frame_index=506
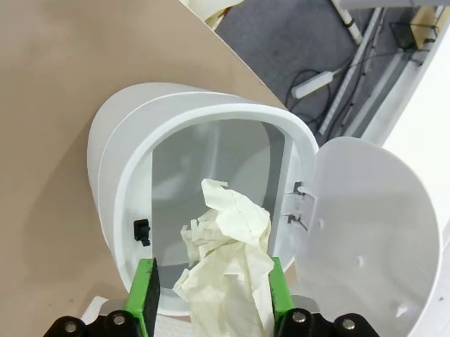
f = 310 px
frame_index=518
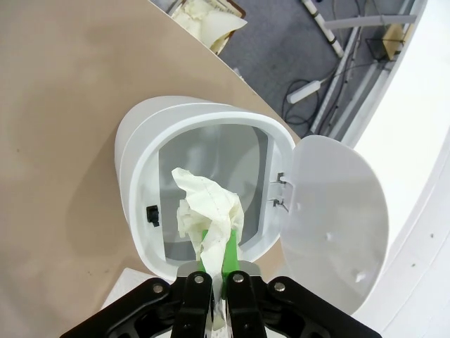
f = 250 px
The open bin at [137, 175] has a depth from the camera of 0.141 m.
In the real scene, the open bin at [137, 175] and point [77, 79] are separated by 0.155 m, point to point.
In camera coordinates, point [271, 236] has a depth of 0.218 m.
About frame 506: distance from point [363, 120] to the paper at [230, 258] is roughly 1.915 m
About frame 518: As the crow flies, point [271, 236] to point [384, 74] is 2.179 m.
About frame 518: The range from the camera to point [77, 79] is 0.214 m.
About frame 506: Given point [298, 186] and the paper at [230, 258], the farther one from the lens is point [298, 186].
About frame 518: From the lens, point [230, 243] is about 0.125 m away.
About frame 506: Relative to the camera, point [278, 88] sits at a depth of 1.425 m.
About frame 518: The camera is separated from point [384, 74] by 1.728 m.
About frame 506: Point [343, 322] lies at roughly 0.090 m from the camera.
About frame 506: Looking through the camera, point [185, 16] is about 0.254 m away.
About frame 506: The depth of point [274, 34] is 1.326 m.
